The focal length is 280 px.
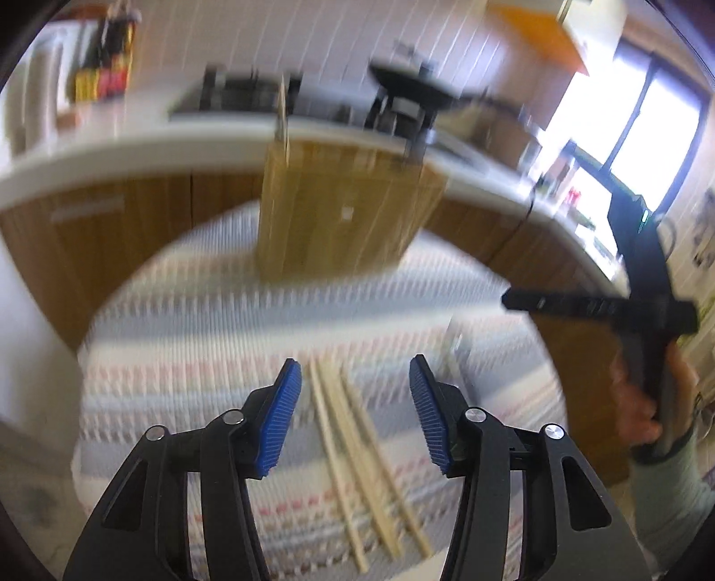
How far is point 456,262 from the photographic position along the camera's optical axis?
1.494 feet

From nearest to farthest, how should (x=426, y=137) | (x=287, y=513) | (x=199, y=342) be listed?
(x=287, y=513)
(x=199, y=342)
(x=426, y=137)

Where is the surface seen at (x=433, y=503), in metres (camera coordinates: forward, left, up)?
(0.195, -0.071, -0.192)

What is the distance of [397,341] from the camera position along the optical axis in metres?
0.30

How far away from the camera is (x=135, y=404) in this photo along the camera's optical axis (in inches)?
6.46

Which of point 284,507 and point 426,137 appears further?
point 426,137

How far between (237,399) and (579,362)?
3.608ft

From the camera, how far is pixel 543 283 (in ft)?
2.85

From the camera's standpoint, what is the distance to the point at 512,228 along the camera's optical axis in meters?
0.75

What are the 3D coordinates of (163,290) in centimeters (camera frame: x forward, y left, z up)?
(24.1, 20.7, 0.7)

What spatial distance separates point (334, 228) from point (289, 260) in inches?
2.30

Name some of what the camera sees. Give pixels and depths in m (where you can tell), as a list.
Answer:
- striped cloth [268, 322]: 0.266 m
- yellow utensil caddy [340, 219]: 0.258 m
- wok [416, 85]: 0.501 m
- white kitchen counter [134, 148]
- black gas stove [241, 90]: 0.418 m

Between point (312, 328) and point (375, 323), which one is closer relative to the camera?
point (312, 328)

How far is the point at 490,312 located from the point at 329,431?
31.3cm

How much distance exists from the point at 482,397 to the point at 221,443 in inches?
12.17

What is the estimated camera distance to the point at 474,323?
0.37 meters

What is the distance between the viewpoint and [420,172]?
0.27m

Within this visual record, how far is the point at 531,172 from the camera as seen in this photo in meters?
1.00
